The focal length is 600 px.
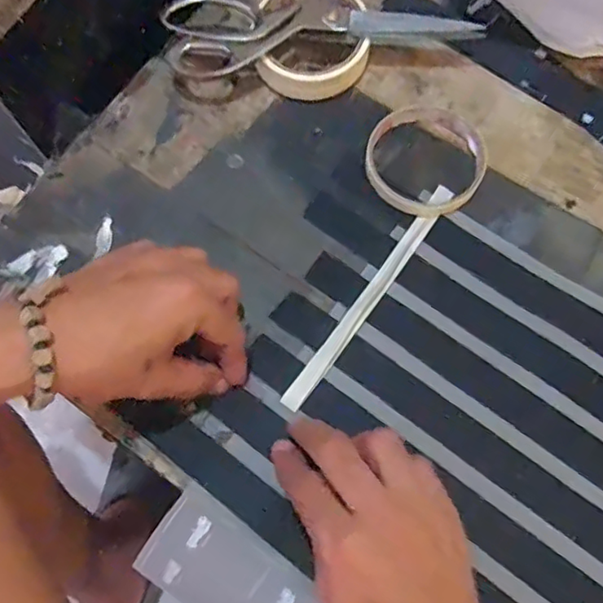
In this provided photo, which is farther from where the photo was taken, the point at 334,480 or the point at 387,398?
the point at 387,398

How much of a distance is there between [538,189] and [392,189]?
10.3 centimetres

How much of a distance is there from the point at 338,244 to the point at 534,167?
0.507 ft

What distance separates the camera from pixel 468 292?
1.358 ft

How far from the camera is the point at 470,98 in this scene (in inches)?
17.90

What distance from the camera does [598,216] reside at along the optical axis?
42.0 centimetres

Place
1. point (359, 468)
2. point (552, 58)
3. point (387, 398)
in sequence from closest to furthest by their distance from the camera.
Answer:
point (359, 468) < point (387, 398) < point (552, 58)

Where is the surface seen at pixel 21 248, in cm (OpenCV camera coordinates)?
(-19.6, -3.7, 41.3)

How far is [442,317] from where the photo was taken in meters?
0.411

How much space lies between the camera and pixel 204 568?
350mm

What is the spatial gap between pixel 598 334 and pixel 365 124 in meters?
0.217

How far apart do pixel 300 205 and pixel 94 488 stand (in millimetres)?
466

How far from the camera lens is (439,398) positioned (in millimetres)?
414

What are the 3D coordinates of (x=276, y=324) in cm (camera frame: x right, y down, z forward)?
(-1.7, 1.5, 39.6)

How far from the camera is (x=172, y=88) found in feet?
1.495

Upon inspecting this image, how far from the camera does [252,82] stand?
0.460m

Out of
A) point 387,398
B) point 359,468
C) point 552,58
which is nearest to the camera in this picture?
point 359,468

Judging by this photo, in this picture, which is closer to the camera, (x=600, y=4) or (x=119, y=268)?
(x=119, y=268)

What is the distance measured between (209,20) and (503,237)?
28.0cm

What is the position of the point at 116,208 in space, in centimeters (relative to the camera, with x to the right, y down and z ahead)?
(-13.2, -6.6, 42.2)

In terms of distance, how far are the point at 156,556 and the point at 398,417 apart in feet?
0.591

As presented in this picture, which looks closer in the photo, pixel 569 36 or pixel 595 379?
pixel 595 379

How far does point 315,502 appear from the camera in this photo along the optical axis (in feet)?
1.028
